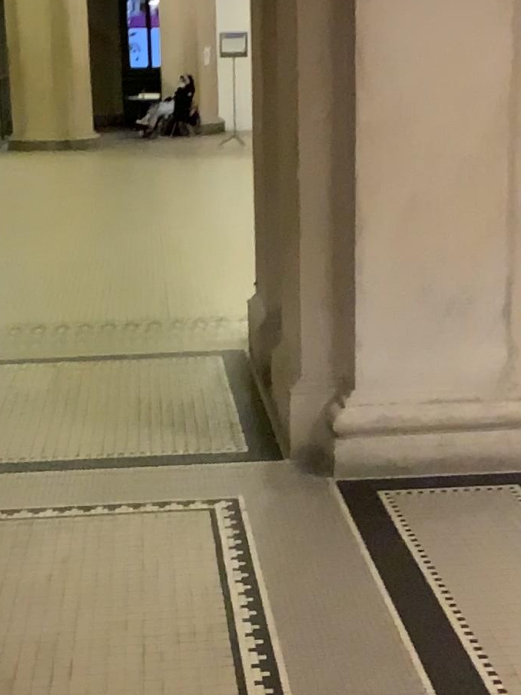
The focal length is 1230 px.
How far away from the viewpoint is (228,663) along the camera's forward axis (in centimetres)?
291

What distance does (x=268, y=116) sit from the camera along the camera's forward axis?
4.72 meters

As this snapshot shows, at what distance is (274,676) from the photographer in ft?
9.36

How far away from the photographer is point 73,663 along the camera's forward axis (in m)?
2.92

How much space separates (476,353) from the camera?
4256mm

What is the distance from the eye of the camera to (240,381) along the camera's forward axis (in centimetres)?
499

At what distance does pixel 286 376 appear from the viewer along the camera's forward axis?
464 cm

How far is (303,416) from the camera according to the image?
4.34 metres

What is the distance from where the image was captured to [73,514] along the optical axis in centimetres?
387

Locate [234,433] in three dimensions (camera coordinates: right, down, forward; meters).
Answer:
(-0.10, 0.32, 4.63)

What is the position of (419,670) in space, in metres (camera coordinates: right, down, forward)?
(0.37, 0.74, 2.87)
